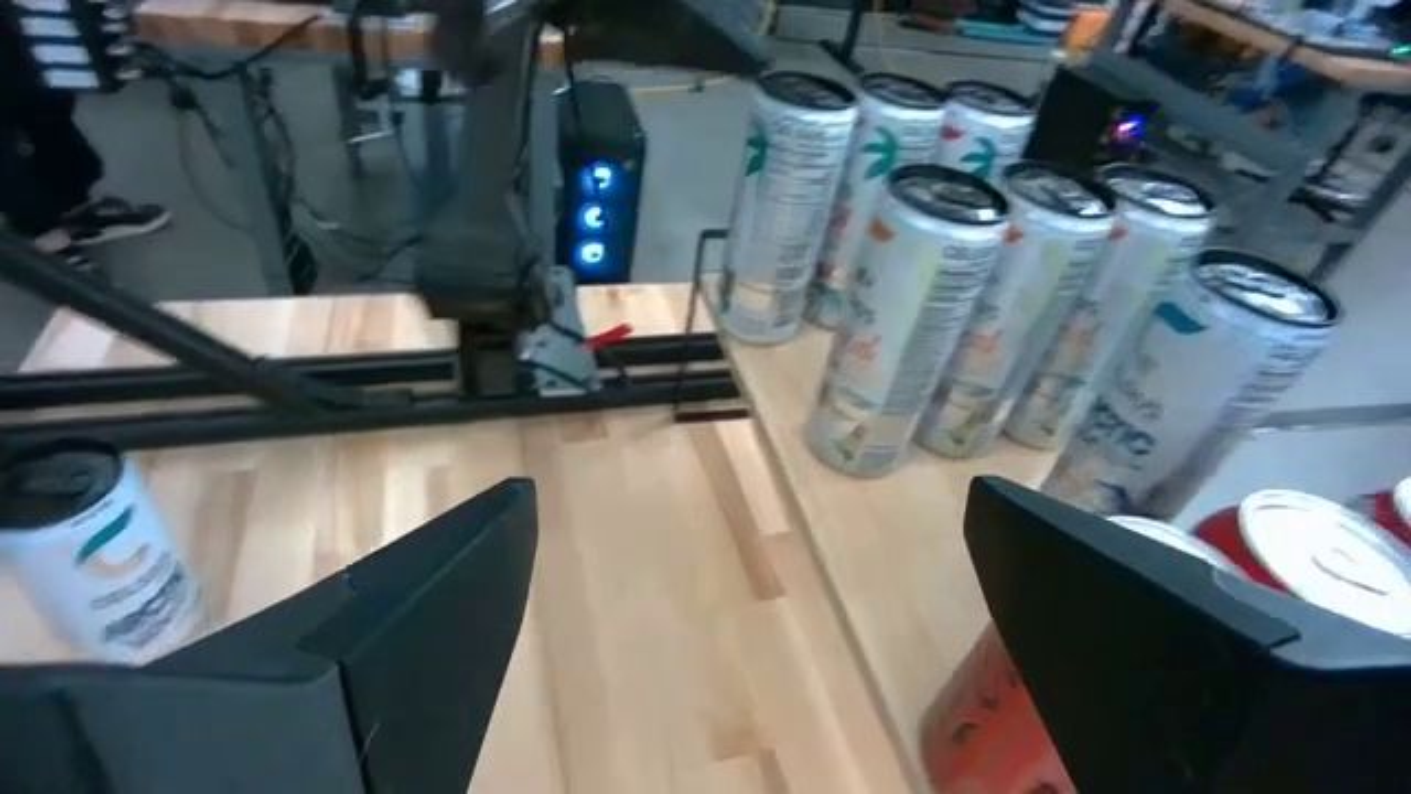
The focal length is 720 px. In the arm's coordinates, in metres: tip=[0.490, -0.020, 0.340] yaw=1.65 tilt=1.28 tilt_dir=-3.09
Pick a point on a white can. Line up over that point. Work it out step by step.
White can: pixel (1061, 201)
Spot straight below the gripper: below the picture
Gap right in the picture ≈ 0.154 m
Gap up in the picture ≈ 0.232 m
Picture right, in the arm's axes = (cos(yaw), sin(yaw)) = (cos(1.65), sin(1.65)) = (-0.079, 0.997)
Picture up, in the arm's axes = (-sin(yaw), cos(yaw)) = (-0.997, -0.079)
Move = gap right × picture right + gap up × picture up = 0.154 × (-0.079, 0.997) + 0.232 × (-0.997, -0.079) = (-0.243, 0.135) m
New position = tip + move = (0.490, -0.020) + (-0.243, 0.135) = (0.247, 0.115) m
Distance to move = √((-0.243)² + 0.135²) = 0.278 m
Lined up already (within 0.02 m)? 0.278 ≥ 0.02, so no
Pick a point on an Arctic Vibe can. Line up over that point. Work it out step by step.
Arctic Vibe can: pixel (1237, 331)
Spot straight below the gripper: below the picture
Gap right in the picture ≈ 0.196 m
Gap up in the picture ≈ 0.151 m
Picture right, in the arm's axes = (cos(yaw), sin(yaw)) = (cos(1.65), sin(1.65)) = (-0.079, 0.997)
Picture up, in the arm's axes = (-sin(yaw), cos(yaw)) = (-0.997, -0.079)
Move = gap right × picture right + gap up × picture up = 0.196 × (-0.079, 0.997) + 0.151 × (-0.997, -0.079) = (-0.166, 0.183) m
New position = tip + move = (0.490, -0.020) + (-0.166, 0.183) = (0.324, 0.163) m
Distance to move = √((-0.166)² + 0.183²) = 0.247 m
Lined up already (within 0.02 m)? 0.247 ≥ 0.02, so no
